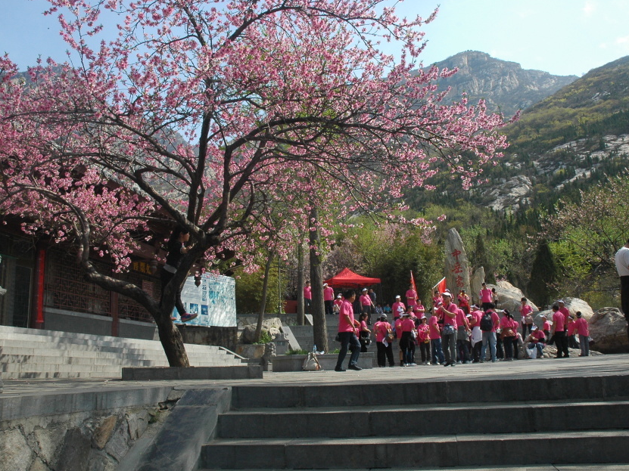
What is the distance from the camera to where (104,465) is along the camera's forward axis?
429 cm

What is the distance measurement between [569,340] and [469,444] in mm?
18153

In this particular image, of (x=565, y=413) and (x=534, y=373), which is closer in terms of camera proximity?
(x=565, y=413)

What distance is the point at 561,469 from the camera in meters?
3.92

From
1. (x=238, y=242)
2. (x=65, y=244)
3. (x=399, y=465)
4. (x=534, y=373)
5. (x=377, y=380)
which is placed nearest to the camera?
(x=399, y=465)

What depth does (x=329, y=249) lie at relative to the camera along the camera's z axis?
1703 cm

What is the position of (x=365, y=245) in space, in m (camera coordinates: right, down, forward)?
(3.86, 0.75, 42.95)

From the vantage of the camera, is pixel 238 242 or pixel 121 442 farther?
pixel 238 242

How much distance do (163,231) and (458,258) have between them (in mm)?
14387

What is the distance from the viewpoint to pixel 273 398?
516 cm

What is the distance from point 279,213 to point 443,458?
927cm

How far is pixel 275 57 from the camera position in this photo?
372 inches

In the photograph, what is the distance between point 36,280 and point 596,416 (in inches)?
581

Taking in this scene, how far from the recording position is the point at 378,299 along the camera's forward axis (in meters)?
38.2

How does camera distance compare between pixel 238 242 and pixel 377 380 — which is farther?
pixel 238 242

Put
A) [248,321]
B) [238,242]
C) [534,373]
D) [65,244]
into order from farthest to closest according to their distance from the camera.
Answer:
[248,321] > [65,244] > [238,242] > [534,373]

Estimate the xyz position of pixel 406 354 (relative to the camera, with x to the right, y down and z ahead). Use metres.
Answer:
(2.66, 3.45, 16.30)

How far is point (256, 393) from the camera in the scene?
5202 mm

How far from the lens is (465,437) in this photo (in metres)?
4.35

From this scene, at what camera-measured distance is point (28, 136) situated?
34.0 ft

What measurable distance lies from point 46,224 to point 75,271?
441 cm

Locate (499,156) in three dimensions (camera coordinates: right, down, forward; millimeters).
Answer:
(3153, -1357, 9643)

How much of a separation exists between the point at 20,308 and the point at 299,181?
28.5ft
